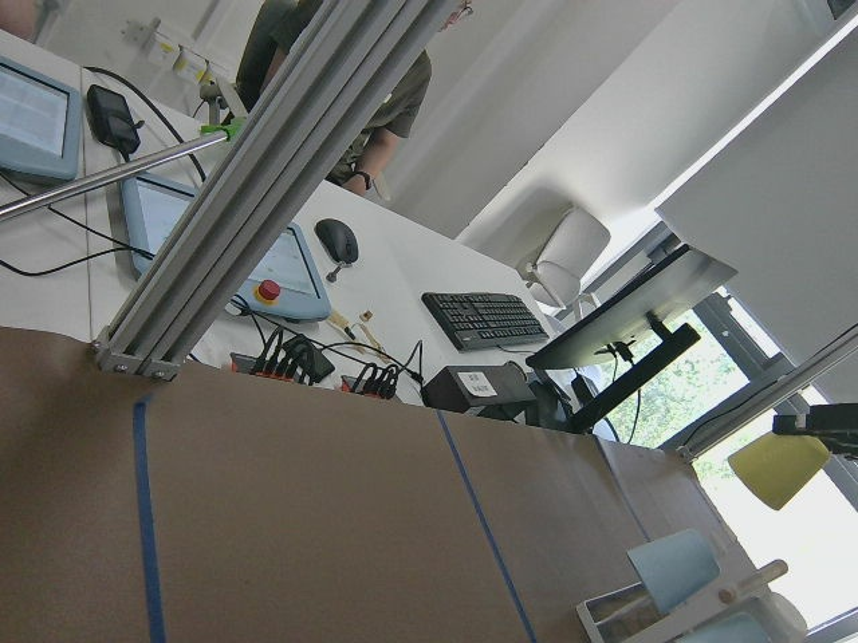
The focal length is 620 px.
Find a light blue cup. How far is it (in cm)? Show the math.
Position in the image: (675, 565)
Edge pixels: (643, 584), (709, 546)
Size in pixels = sqrt((709 - 643)**2 + (584 - 546)**2) = 76 px
Actual size ~ 8.5 cm
Depth = focal length * actual size / size in pixels = 620 * 8.5 / 76 = 69.3 cm
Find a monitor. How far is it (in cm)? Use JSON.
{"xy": [40, 107], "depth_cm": 81.4}
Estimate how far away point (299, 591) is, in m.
0.51
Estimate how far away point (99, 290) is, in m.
0.72
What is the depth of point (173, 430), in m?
0.53
